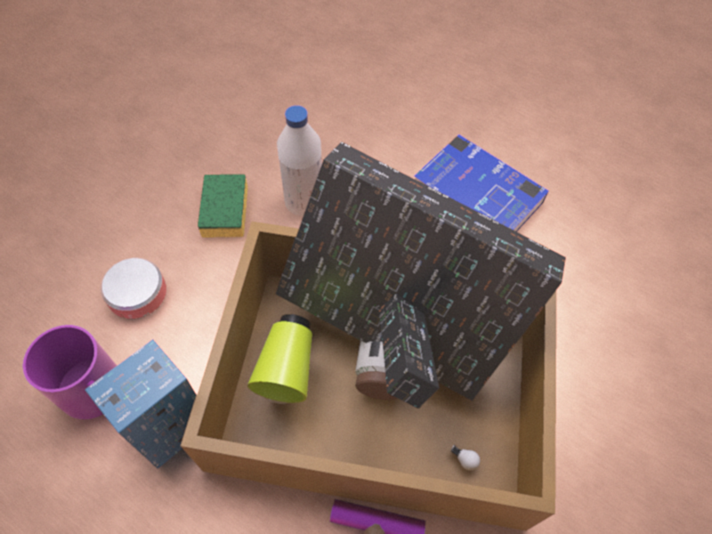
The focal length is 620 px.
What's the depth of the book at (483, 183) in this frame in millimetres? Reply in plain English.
Along the camera's viewing axis, the book at (483, 183) is 975 millimeters out.
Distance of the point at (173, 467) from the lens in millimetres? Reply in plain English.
The point at (173, 467) has a depth from the camera of 775 millimeters.
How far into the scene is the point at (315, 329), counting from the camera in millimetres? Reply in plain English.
By my estimate, the point at (315, 329) is 872 millimeters from the camera.
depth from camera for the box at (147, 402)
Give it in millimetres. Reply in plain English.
In camera coordinates, the box at (147, 402) has a depth of 655 millimeters.
